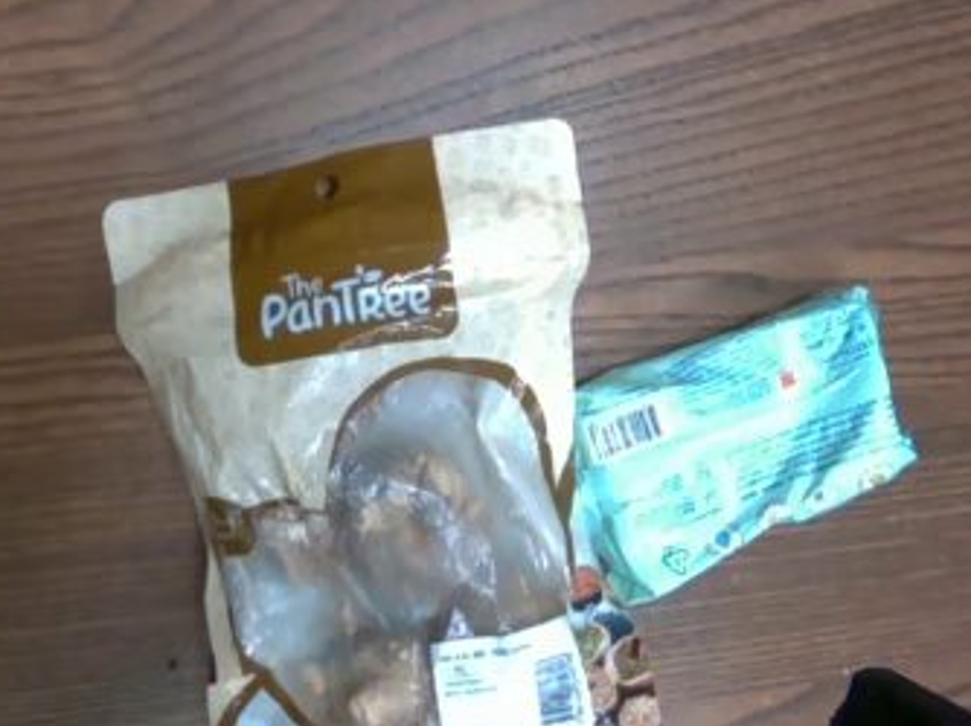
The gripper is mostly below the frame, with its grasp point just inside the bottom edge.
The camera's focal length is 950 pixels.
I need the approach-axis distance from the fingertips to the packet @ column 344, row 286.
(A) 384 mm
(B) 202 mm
B
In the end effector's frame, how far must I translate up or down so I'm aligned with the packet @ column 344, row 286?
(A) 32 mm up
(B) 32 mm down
B
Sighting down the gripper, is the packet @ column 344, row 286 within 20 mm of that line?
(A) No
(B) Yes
A
